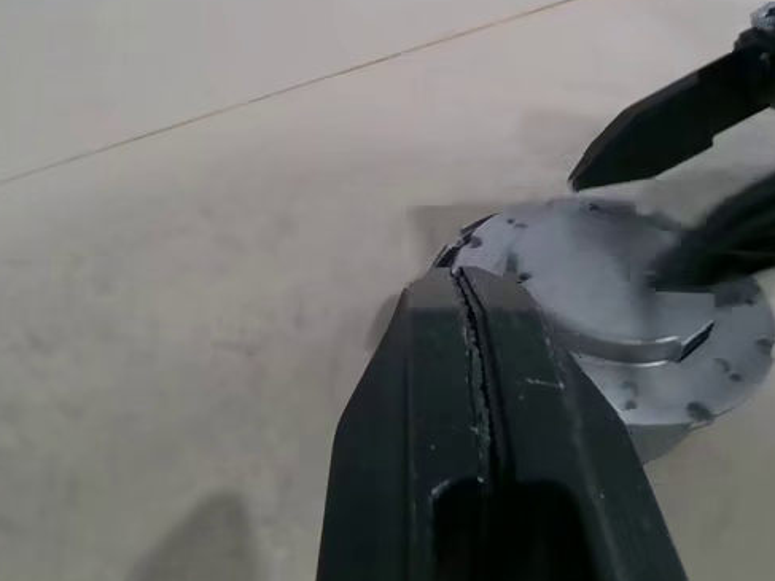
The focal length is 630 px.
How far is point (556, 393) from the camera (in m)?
0.07
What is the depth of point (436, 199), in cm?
28.2
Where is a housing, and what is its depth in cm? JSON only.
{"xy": [670, 397], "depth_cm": 15.9}
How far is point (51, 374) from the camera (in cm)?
21.5
